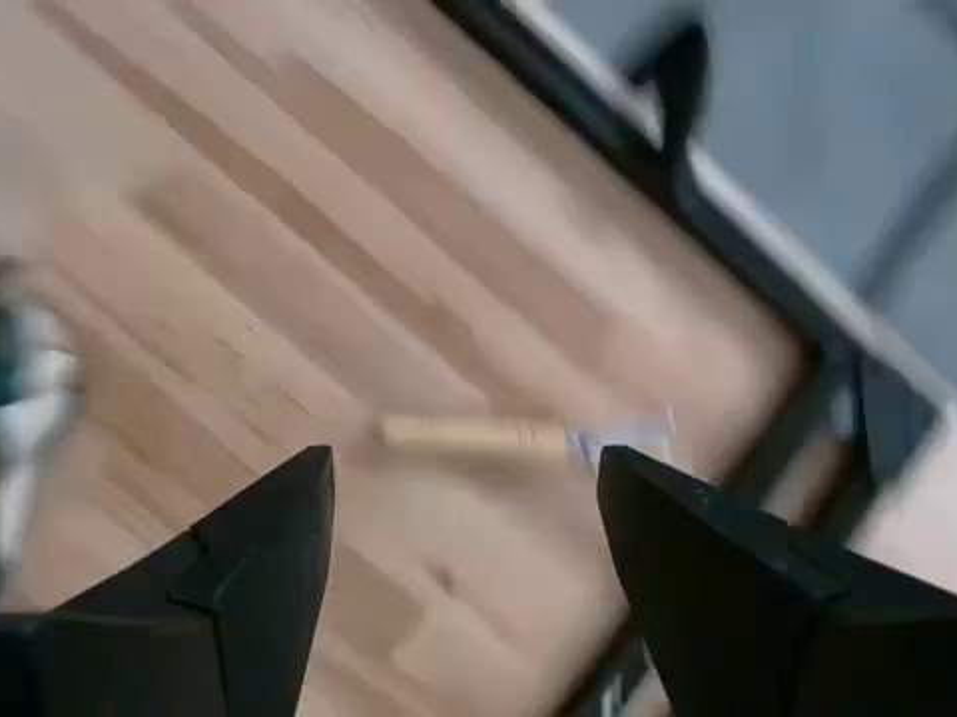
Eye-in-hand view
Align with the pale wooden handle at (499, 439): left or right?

right

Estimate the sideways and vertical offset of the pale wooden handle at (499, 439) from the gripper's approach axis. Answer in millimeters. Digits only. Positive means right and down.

32, 102

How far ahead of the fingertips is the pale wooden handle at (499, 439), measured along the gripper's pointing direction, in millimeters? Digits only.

205

